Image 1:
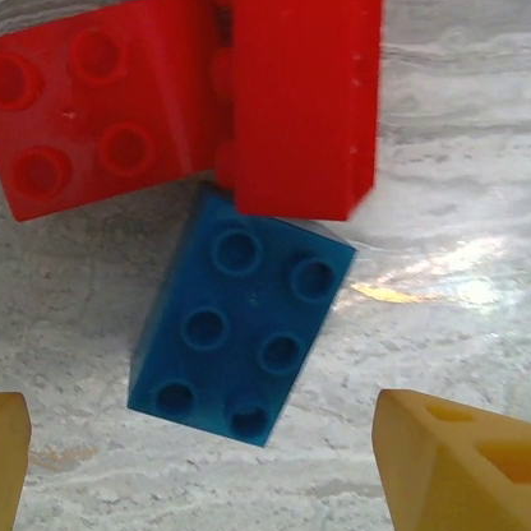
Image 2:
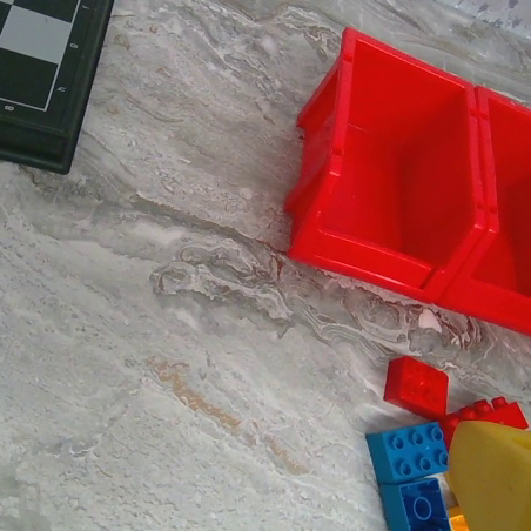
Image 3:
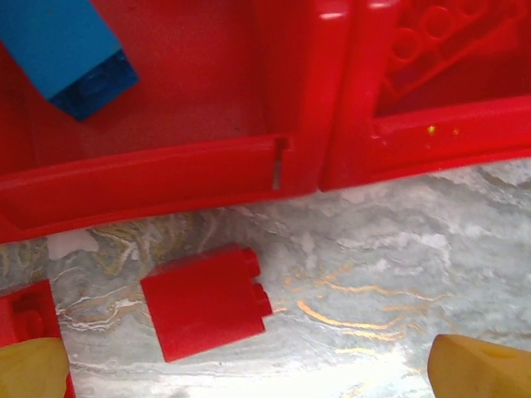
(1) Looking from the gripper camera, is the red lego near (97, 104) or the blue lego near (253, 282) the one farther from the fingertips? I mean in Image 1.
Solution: the red lego
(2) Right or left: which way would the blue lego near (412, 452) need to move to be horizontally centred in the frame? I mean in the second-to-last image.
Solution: left
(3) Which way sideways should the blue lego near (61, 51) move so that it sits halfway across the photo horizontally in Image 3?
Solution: right
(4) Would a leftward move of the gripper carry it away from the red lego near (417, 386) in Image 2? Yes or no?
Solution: yes
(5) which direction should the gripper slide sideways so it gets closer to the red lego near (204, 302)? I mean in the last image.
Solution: left
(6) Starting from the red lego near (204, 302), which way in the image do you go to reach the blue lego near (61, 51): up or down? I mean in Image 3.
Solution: up
